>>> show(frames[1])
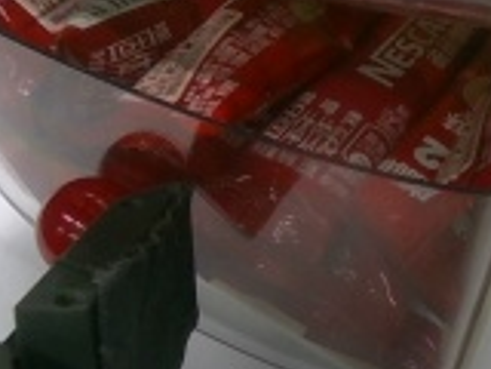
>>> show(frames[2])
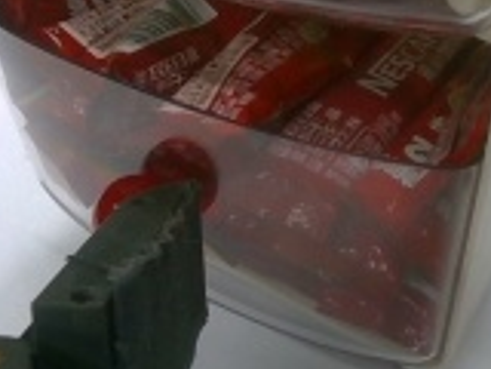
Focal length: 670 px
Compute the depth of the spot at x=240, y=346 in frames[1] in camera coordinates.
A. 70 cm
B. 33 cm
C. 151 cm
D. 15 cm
D

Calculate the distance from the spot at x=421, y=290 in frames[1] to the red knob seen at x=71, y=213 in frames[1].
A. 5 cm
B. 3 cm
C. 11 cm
A

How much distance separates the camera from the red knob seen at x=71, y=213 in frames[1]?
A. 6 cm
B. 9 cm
B

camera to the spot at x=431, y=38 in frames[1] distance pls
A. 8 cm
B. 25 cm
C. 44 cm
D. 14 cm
D

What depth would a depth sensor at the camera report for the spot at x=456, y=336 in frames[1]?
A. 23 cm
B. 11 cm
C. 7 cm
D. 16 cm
B

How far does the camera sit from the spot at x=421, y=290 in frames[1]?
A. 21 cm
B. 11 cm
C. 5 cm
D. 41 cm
B

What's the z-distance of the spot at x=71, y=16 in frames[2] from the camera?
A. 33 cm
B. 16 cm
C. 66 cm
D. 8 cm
B

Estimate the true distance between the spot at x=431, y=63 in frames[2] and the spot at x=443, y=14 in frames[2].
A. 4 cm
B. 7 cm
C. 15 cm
B

